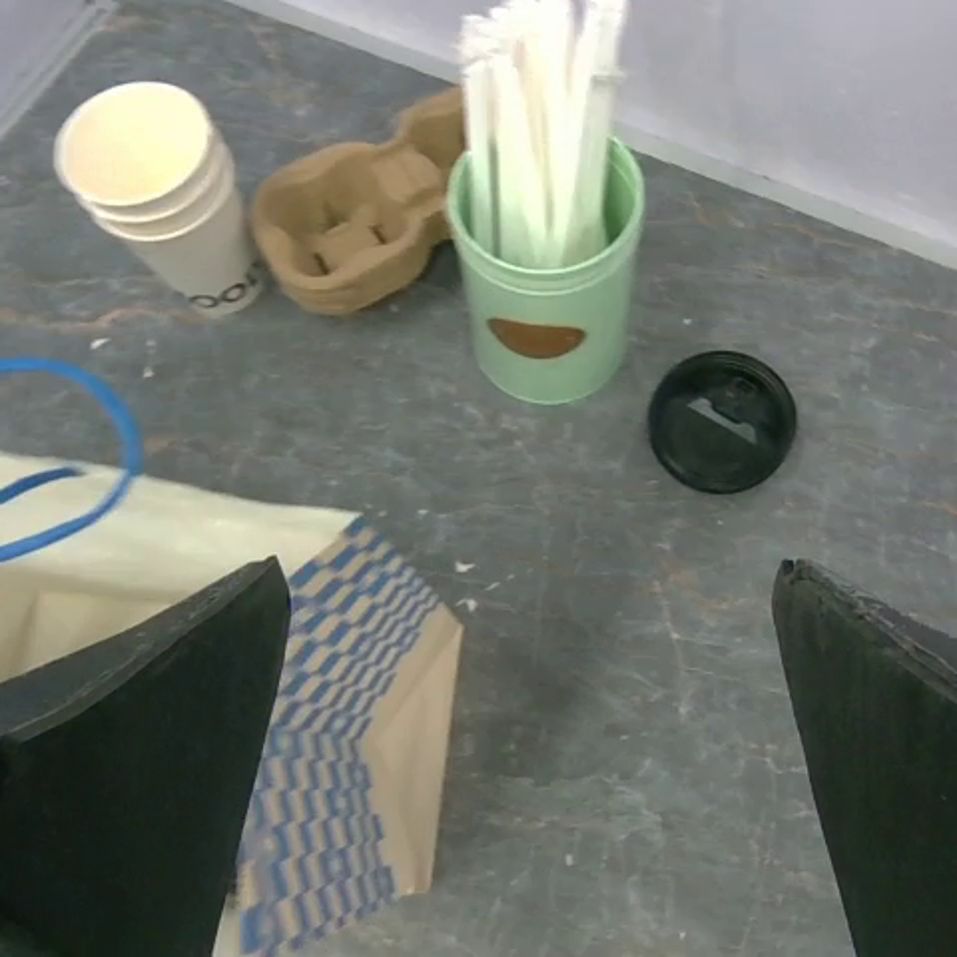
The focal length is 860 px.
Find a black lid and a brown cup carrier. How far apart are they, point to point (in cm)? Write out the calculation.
Black lid: pixel (720, 409), depth ≈ 56.1 cm
Brown cup carrier: pixel (345, 218), depth ≈ 60.5 cm
Offset in the image plane ≈ 28.9 cm
Depth offset = 60.5 − 56.1 = 4.4 cm
Total distance = √(offset in the image plane² + depth offset²) = √(28.9² + 4.4²) = 29.2 cm
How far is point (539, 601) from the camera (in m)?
0.541
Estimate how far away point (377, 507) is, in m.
0.566
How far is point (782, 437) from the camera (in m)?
0.543
